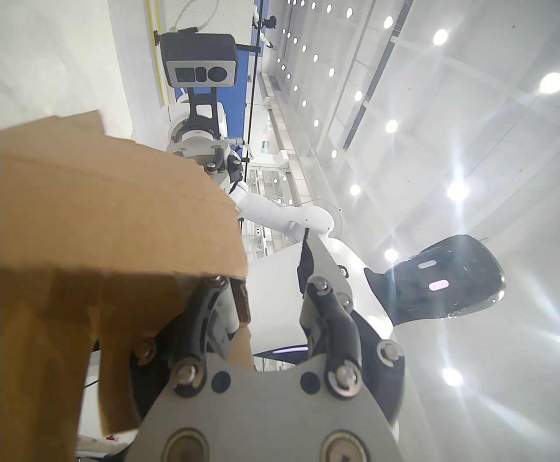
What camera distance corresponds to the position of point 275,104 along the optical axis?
682.7 centimetres

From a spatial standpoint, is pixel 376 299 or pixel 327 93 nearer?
pixel 376 299

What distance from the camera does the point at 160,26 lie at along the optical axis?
2.126 m

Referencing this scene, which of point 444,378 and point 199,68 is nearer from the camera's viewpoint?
point 199,68

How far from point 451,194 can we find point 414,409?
325.9cm

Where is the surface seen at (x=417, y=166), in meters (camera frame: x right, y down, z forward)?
(2.474, -1.142, 3.364)

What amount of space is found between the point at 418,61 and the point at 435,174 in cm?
192.5

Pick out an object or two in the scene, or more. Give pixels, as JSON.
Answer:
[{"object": "carton", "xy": [110, 197]}]

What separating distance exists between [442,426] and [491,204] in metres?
3.155

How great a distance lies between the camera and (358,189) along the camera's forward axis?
4499 millimetres

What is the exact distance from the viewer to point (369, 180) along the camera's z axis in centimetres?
426.5

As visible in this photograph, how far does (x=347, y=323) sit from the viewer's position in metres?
0.074

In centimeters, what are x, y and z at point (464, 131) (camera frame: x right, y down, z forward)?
(276.3, -145.1, 273.2)

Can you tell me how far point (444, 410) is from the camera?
2658 mm

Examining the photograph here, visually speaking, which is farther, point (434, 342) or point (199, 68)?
point (434, 342)

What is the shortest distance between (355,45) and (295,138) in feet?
9.092

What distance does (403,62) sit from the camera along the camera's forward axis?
135.45 inches

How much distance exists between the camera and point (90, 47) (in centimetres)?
37.0
